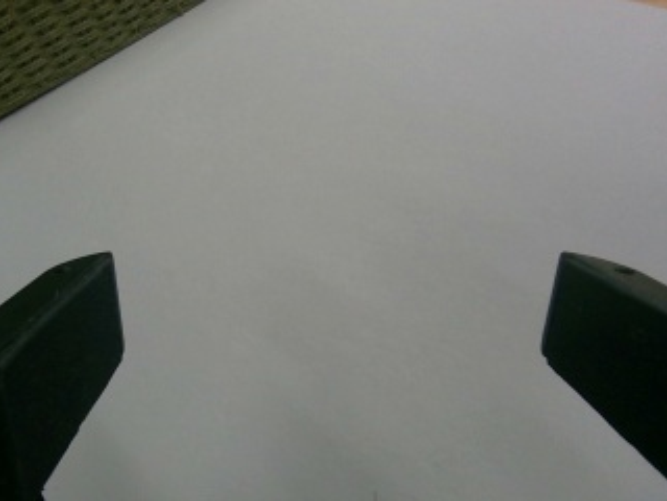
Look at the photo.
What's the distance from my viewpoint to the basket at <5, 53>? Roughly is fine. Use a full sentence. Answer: The basket at <5, 53> sits 14 in from the camera.
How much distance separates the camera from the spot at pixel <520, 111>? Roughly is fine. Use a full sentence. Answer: The range from the camera to the spot at pixel <520, 111> is 12 in.
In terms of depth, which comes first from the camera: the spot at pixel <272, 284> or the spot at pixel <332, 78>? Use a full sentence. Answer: Checking the spot at pixel <272, 284> against the spot at pixel <332, 78>, the one with less depth is the spot at pixel <272, 284>.
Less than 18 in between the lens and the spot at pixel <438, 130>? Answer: yes
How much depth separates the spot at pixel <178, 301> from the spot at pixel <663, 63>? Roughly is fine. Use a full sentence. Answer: Relative to the camera, the spot at pixel <663, 63> is deeper than the spot at pixel <178, 301> by 3 in.
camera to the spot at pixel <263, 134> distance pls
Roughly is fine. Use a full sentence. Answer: The distance between the camera and the spot at pixel <263, 134> comes out to 13 in.
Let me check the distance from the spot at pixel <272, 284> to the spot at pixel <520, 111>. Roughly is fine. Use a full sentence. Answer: The straight-line distance between the spot at pixel <272, 284> and the spot at pixel <520, 111> is 8 in.
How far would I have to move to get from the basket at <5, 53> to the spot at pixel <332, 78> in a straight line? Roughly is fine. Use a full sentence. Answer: In the real scene, the basket at <5, 53> and the spot at pixel <332, 78> are separated by 11 in, point to point.
